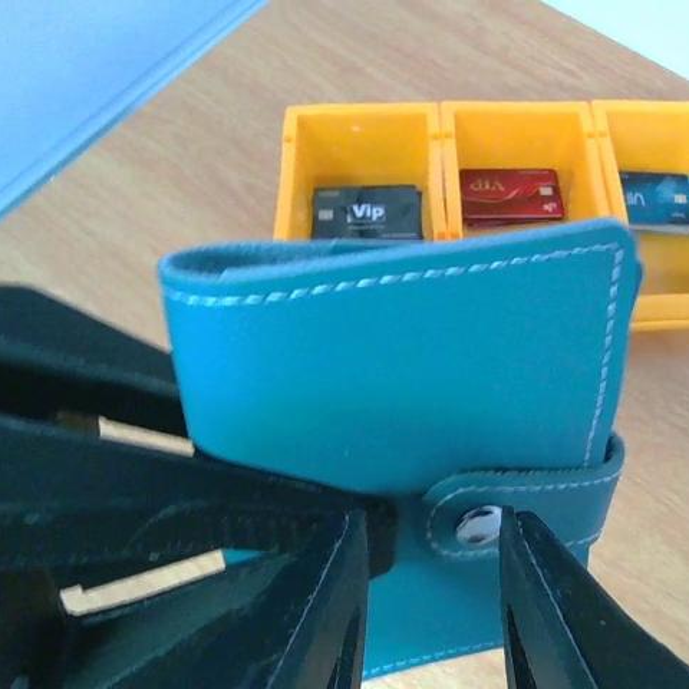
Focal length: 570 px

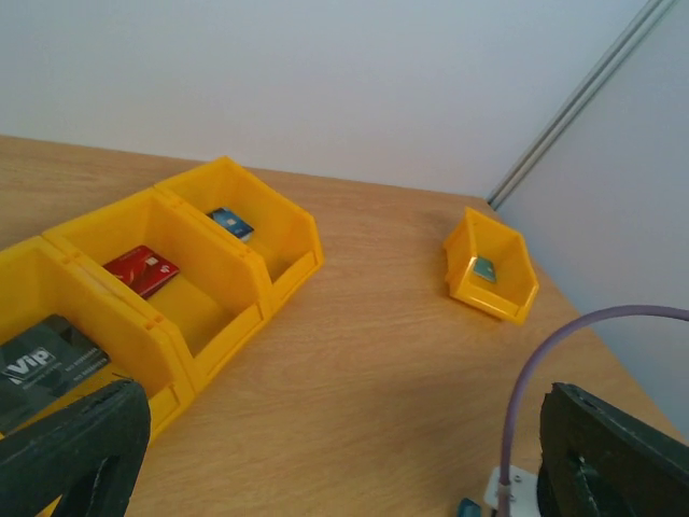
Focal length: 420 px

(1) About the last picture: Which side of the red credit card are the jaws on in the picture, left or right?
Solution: right
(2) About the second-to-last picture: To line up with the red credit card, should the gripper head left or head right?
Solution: right
